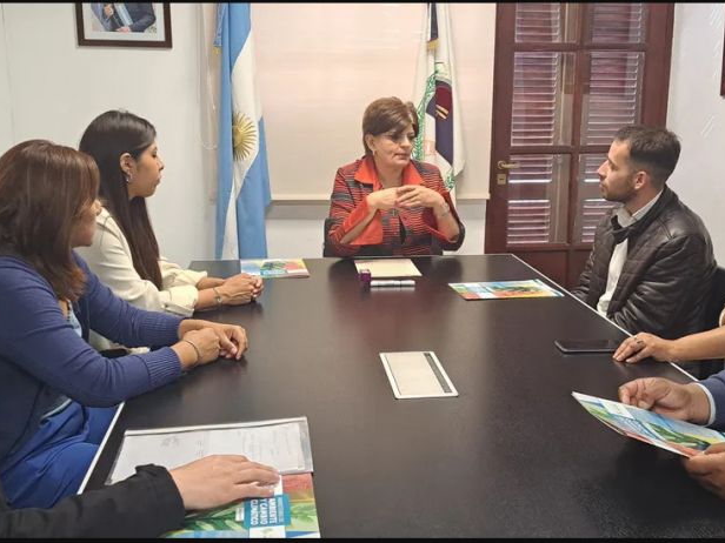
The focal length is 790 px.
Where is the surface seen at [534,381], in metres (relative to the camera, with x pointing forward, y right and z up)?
(1.58, 0.35, -0.22)

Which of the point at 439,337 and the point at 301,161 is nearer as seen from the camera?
the point at 439,337

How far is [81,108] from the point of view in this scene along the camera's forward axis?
157 inches

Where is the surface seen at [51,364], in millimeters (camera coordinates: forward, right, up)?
(1497, -569, -172)

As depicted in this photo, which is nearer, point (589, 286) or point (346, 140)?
point (589, 286)

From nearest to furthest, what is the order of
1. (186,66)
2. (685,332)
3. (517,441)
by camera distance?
(517,441), (685,332), (186,66)

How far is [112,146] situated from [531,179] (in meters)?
2.58

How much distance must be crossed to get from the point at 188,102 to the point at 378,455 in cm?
315

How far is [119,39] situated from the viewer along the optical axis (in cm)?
393

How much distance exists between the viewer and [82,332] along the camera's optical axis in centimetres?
206

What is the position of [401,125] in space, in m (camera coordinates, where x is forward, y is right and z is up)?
(3.07, 0.15, 0.57)

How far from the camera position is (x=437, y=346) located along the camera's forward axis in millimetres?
1823

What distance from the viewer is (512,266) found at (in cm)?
282

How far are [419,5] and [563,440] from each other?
10.3ft

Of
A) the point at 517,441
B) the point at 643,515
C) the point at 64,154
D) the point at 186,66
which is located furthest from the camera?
the point at 186,66

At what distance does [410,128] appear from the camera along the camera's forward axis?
3104 millimetres

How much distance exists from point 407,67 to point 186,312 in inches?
89.4

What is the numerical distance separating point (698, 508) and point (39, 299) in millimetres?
1180

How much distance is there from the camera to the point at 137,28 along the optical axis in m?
3.93

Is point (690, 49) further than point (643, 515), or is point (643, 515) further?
point (690, 49)

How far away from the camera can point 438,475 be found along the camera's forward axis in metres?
1.17

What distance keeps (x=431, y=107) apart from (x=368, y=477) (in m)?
3.04

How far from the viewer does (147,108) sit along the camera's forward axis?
4020 millimetres
